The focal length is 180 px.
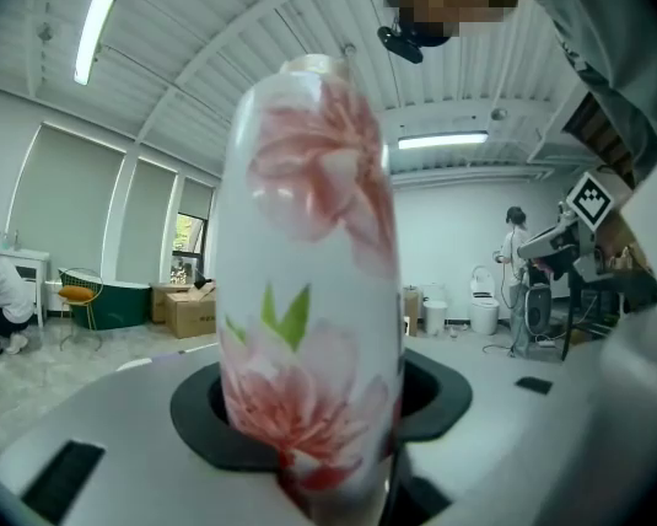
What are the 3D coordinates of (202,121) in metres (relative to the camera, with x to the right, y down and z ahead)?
(-1.732, -1.923, 1.802)

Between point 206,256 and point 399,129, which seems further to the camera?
point 206,256

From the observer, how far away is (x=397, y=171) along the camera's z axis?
10.688 feet

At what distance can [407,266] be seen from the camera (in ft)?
10.274

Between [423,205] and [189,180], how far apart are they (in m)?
4.313

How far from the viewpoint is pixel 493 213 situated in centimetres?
251.7

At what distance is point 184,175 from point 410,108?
3655 mm

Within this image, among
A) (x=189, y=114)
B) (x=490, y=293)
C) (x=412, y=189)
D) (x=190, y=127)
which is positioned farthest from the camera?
(x=412, y=189)

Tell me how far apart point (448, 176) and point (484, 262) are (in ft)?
5.055

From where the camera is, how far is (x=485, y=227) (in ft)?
8.451

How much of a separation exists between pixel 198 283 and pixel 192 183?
6.403ft

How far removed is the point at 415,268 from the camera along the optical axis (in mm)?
3068

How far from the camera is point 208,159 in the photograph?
2675 millimetres

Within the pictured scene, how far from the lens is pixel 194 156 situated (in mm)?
2447

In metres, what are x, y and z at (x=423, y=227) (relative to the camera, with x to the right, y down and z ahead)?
(1.671, -0.601, 3.034)

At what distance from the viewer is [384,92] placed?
1.548 m

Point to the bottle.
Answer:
(313, 296)

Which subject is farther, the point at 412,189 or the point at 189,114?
the point at 412,189
